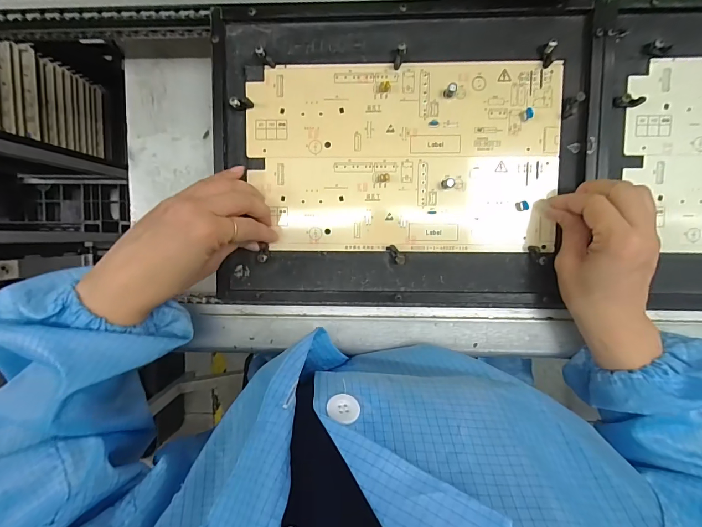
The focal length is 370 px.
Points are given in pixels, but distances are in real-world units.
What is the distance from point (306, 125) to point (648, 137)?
12.28 inches

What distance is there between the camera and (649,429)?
28.8cm

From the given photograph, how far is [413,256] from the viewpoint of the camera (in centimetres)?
35.8

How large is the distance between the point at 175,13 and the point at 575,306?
0.45 m

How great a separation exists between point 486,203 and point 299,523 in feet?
0.96

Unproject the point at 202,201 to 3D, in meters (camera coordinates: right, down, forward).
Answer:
(-0.113, -0.047, 0.285)

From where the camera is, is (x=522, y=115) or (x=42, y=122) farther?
(x=42, y=122)

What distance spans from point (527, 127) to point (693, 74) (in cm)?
14.4

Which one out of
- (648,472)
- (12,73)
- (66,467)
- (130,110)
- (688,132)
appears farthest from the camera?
(12,73)

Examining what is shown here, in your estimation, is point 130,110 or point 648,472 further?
point 130,110

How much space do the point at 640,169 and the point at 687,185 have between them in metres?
0.04

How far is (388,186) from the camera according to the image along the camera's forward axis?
0.35 meters

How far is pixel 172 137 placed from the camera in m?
0.46

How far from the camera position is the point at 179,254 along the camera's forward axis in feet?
0.90

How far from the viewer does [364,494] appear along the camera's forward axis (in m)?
0.18

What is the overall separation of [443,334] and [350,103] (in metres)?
0.23

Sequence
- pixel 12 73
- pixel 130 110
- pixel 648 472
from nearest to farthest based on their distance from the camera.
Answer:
pixel 648 472 → pixel 130 110 → pixel 12 73

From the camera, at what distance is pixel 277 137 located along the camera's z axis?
0.35 m

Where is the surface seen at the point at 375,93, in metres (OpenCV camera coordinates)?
(0.022, -0.158, 0.346)

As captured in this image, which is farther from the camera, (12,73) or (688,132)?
(12,73)

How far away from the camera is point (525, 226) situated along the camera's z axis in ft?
1.15

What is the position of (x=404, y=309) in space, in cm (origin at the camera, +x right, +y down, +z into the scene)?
(5.2, 4.4, 35.9)

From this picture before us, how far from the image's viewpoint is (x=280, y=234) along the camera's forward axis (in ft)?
1.19
